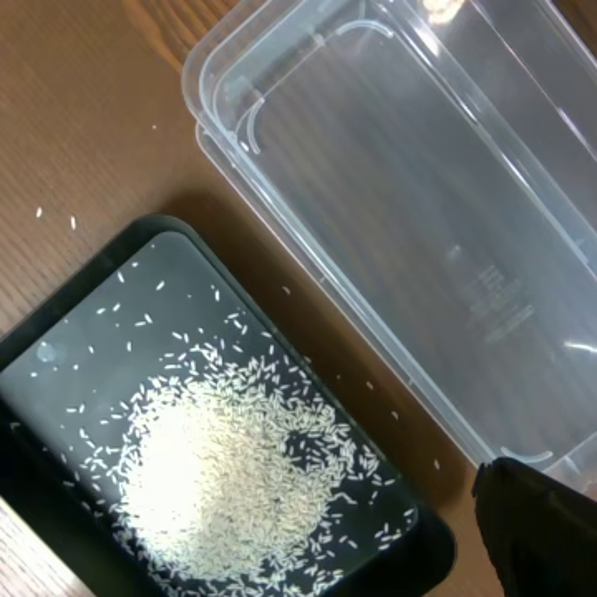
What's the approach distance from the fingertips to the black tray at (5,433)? 20.1 centimeters
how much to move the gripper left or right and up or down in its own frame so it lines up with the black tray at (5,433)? 14.3 centimeters to the left, then 15.7 centimeters down
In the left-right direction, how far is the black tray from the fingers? 14.3 centimeters to the left
